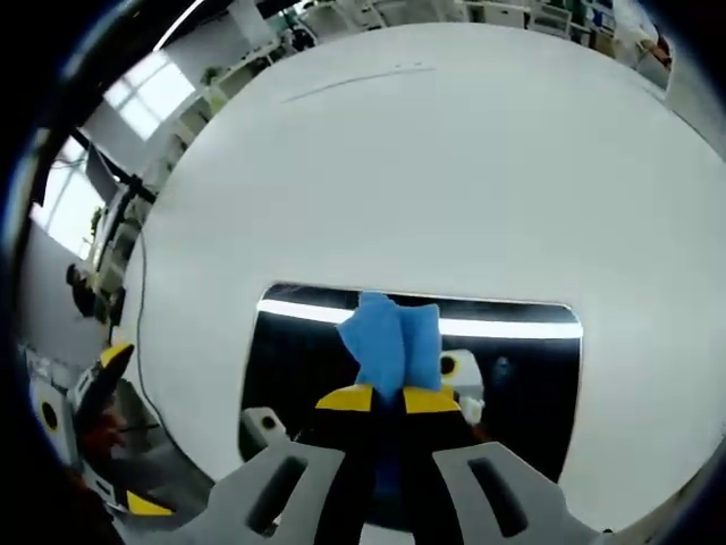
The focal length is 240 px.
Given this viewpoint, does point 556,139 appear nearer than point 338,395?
No

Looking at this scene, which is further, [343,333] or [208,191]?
[208,191]

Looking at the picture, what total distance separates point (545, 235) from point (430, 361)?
120 mm

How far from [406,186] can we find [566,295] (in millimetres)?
146

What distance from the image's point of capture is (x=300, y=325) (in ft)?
0.526

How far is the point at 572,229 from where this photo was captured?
13.2 cm

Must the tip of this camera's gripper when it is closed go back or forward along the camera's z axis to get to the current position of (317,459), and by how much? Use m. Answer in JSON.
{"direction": "back", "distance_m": 0.076}

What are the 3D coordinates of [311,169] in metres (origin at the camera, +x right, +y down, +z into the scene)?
(-0.068, -0.114, 0.227)

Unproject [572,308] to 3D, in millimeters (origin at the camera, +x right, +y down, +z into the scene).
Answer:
(127, 20, 116)

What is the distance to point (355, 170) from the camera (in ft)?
0.678

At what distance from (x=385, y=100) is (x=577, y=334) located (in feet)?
1.056

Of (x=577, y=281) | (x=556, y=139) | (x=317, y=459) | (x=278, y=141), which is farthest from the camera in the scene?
(x=278, y=141)

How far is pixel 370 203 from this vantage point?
0.187 metres

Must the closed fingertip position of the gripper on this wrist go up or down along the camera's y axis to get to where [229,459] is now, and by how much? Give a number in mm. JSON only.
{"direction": "down", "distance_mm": 109}

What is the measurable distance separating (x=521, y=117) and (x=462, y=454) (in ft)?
0.967

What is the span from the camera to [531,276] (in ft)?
0.432

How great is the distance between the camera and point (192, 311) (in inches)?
8.28

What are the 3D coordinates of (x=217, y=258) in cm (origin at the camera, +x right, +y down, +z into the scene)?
(-17.8, -2.2, 22.5)

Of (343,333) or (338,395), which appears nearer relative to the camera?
(338,395)

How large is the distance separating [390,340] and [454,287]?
0.060 m

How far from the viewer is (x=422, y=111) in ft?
0.718

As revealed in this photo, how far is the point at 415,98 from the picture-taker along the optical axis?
235 millimetres

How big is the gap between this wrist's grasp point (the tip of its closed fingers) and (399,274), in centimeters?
6.5

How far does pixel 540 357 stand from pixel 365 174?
19.7 centimetres

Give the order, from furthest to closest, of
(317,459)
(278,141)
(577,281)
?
(278,141) → (577,281) → (317,459)

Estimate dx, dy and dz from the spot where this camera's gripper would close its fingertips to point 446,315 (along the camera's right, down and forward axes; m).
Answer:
(0.030, -0.033, 0.008)

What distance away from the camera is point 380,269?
0.535ft
